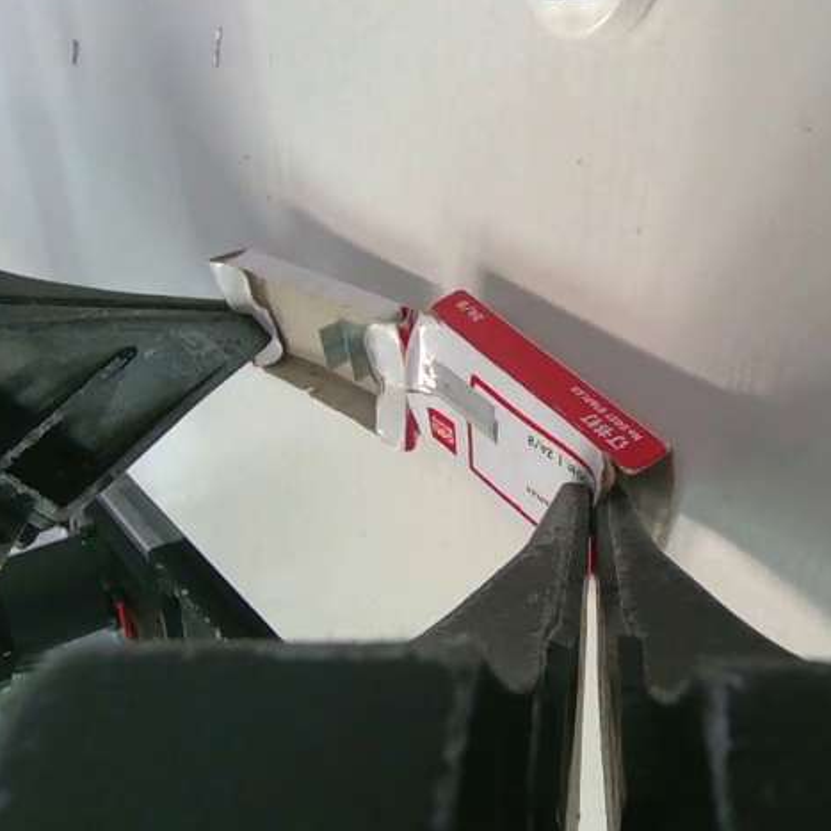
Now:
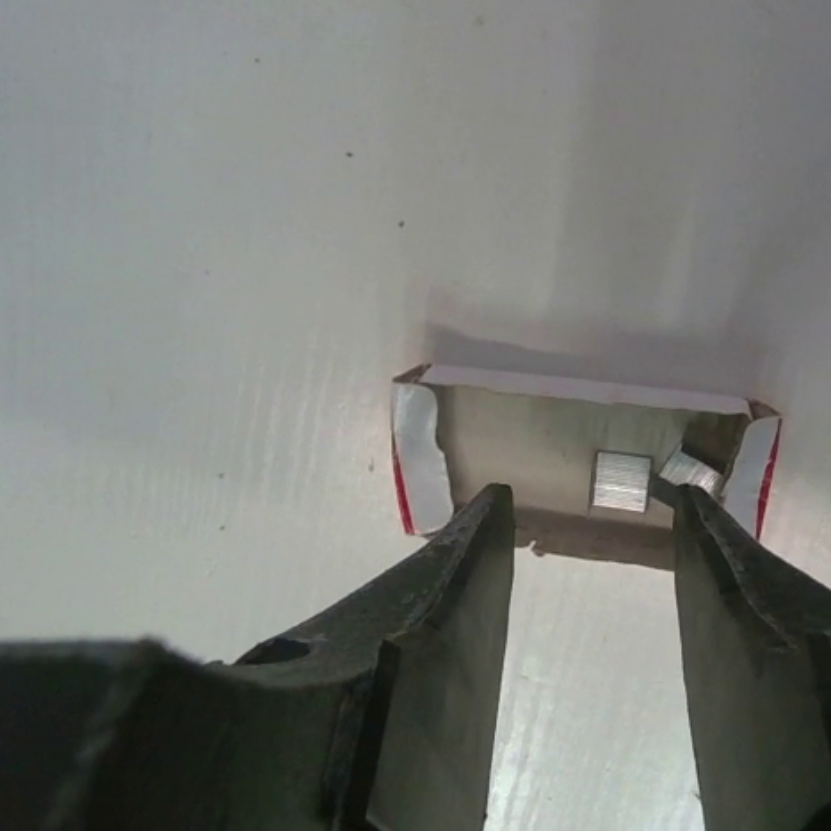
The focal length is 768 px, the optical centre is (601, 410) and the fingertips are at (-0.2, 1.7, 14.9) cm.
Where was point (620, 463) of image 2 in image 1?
[334, 340]
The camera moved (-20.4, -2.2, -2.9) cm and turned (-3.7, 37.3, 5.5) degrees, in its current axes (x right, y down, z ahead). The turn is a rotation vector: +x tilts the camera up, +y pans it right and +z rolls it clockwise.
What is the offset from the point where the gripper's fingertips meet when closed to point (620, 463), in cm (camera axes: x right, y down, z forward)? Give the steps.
Same point in image 1: (334, 340)
Lens distortion: small
With the camera's turn undone = (334, 340) rotated by (3.7, -37.3, -5.5) degrees = (-584, 300)
Parallax in x = -584 - 620 = -1204 px
Pixels from centre = -584 - 601 = -1185 px
Depth = (focal length * move right - pixels from centre * move ahead) / parallax = (768 * (-20.4) - (-1185) * (-2.9)) / (-1204) = (-15667.2 - 3436.5) / (-1204) = -19103.7 / (-1204) = 15.9 cm
Right of the camera = (x - centre x) * depth / focal length = (620 - 601) * 15.9 / 768 = 0.4 cm
Down from the camera = (y - centre y) * depth / focal length = (463 - 410) * 15.9 / 768 = 1.1 cm
Offset = (right, down, depth) - fingertips = (0.4, 1.1, 15.9) - (-0.2, 1.7, 14.9) = (0.6, -0.6, 1.0) cm
Between the fingers? maybe
